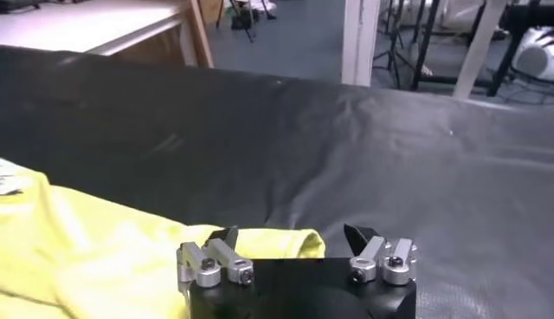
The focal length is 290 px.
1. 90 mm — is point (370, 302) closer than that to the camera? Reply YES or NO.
NO.
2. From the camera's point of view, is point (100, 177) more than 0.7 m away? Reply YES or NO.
NO.
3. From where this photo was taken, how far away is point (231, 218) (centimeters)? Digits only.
29.5
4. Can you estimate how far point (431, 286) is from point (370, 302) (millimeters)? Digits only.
129
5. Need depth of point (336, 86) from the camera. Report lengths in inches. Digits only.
19.5
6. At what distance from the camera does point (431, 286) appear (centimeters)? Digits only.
22.9
